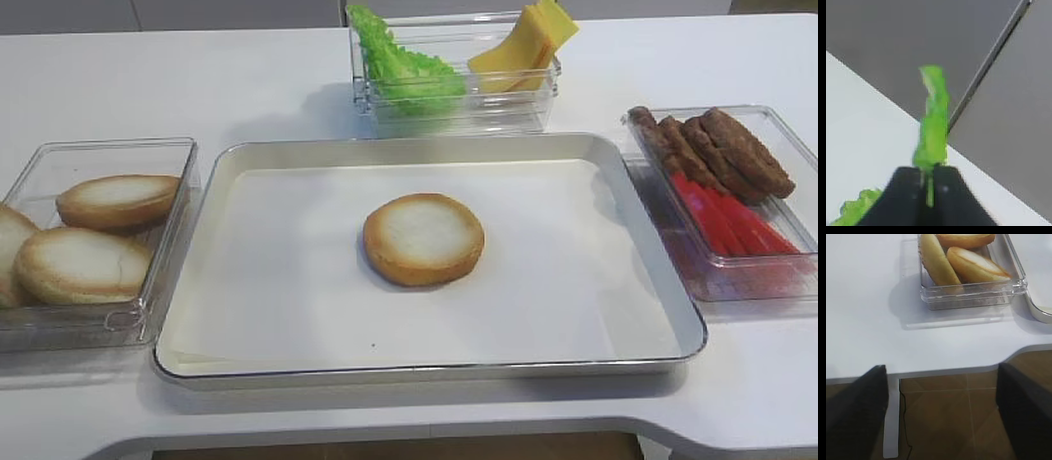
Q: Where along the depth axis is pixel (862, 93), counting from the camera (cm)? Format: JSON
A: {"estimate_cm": 48.2}
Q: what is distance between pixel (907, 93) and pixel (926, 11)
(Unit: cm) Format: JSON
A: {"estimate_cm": 17.4}
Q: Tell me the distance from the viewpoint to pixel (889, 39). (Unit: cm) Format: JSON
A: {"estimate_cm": 88.3}
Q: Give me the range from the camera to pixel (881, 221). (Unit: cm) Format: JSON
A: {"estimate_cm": 8.9}
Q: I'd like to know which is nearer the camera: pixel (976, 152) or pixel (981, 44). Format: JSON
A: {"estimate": "pixel (981, 44)"}
